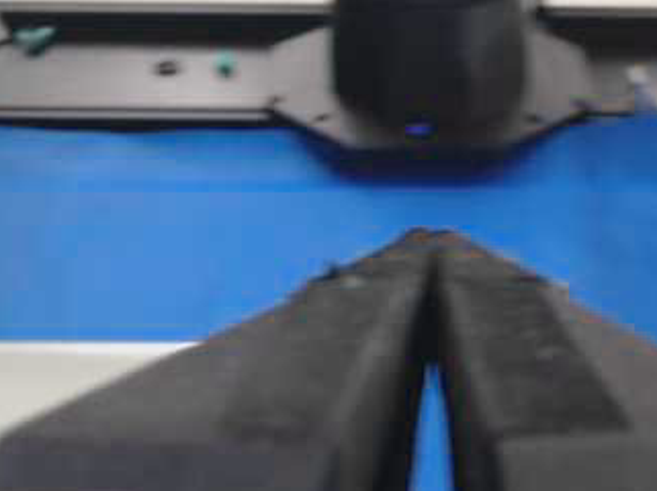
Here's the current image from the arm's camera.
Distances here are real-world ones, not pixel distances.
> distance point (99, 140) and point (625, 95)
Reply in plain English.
It comes to 13.5 in.
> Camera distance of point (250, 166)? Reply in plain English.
Somewhere near 30.6 in.
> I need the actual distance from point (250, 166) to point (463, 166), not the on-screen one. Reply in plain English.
They're about 5.0 in apart.
